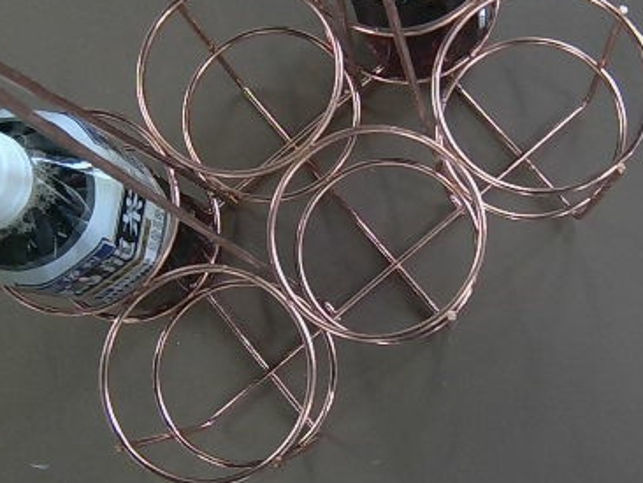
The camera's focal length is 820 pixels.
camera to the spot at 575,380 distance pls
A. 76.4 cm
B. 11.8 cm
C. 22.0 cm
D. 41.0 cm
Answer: D
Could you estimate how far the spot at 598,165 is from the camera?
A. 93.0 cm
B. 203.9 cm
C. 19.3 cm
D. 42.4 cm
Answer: D
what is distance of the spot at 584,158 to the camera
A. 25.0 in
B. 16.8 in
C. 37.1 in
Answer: B
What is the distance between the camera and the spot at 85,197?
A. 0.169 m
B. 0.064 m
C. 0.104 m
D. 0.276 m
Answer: D
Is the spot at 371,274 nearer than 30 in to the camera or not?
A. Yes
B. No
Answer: A
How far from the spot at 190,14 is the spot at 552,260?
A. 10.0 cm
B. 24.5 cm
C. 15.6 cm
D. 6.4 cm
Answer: B
